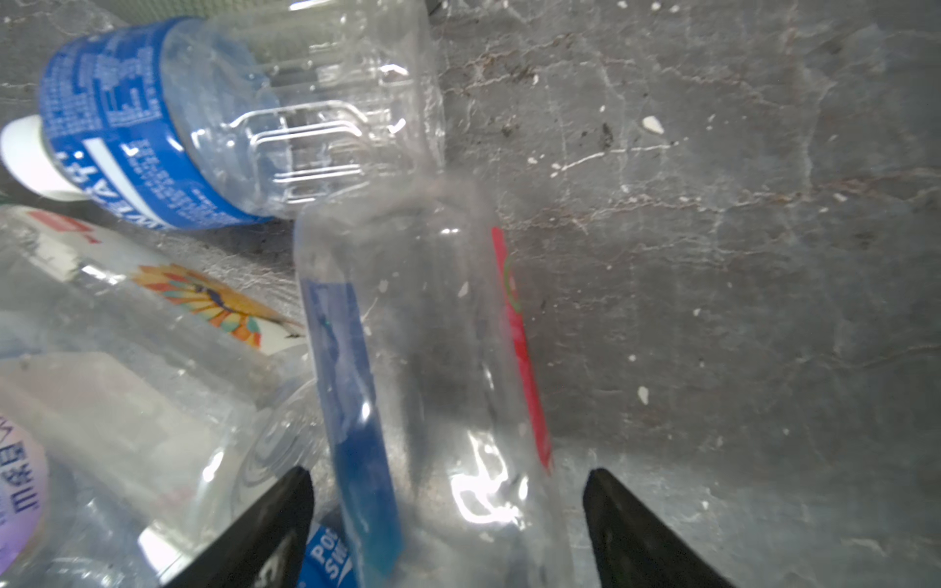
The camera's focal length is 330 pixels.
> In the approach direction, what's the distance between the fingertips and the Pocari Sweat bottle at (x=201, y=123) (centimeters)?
It's 5 centimeters.
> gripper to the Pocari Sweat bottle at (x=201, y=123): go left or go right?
Hmm, left.
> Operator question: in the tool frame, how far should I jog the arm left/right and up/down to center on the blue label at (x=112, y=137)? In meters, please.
The sideways and vertical offset from the gripper's axis to the blue label at (x=112, y=137) is 0.10 meters left and 0.08 meters up.
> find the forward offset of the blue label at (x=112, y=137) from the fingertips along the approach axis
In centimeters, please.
Roughly 5 centimeters ahead of the tips.
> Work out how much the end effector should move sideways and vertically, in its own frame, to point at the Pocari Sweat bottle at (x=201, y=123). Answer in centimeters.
To line the gripper up with the Pocari Sweat bottle at (x=201, y=123) in its own frame, it should move 7 centimeters left and 9 centimeters up.
